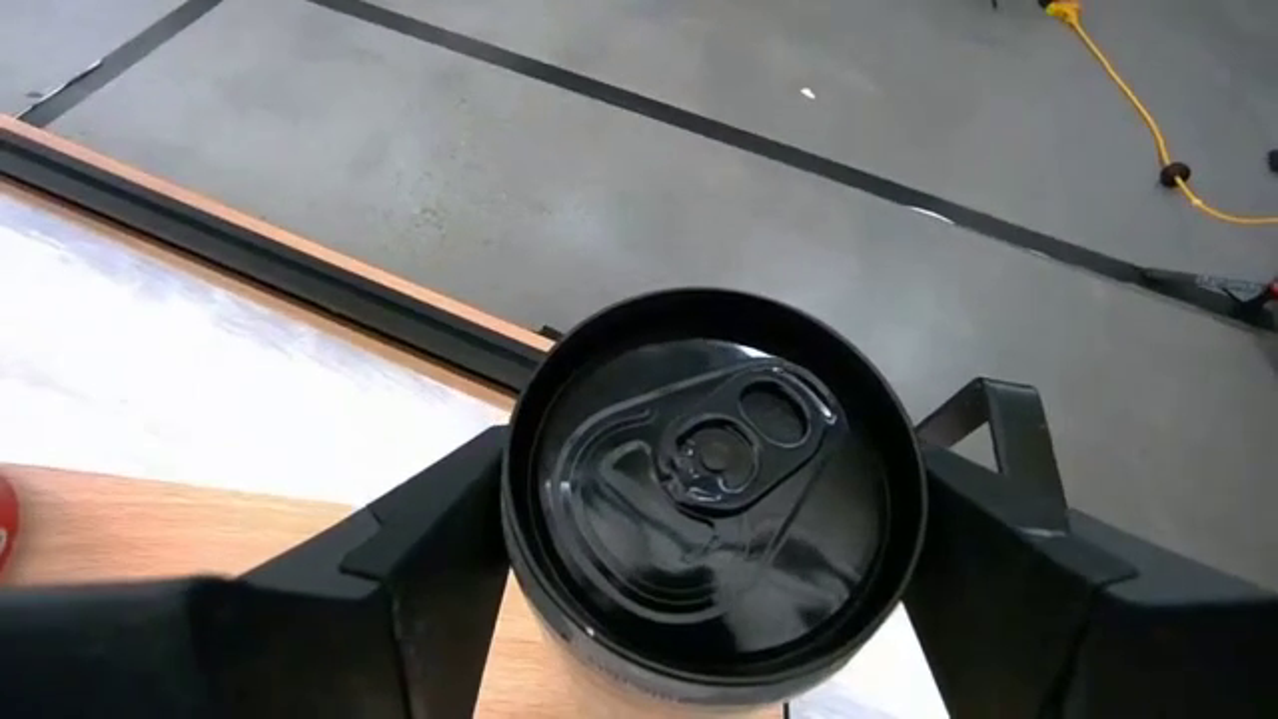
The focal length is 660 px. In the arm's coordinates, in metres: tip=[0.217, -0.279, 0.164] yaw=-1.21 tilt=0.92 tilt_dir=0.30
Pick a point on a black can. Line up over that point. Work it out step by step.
Black can: at (711, 480)
Spot straight below the gripper: (700, 471)
Offset right in the picture ≈ -0.002 m
Offset up in the picture ≈ -0.009 m
Picture right, in the arm's axes = (cos(yaw), sin(yaw)) = (cos(-1.21), sin(-1.21)) = (0.353, -0.936)
Picture up, in the arm's axes = (-sin(yaw), cos(yaw)) = (0.936, 0.353)
Move = offset right × picture right + offset up × picture up = -0.002 × (0.353, -0.936) + (-0.009) × (0.936, 0.353) = (-0.009, -0.001) m
Goal = tip + move = (0.217, -0.279) + (-0.009, -0.001) = (0.208, -0.280) m
Length of the move = √((-0.009)² + (-0.001)²) = 0.009 m
Lined up to begin with (within 0.02 m)? 0.009 < 0.02, so yes
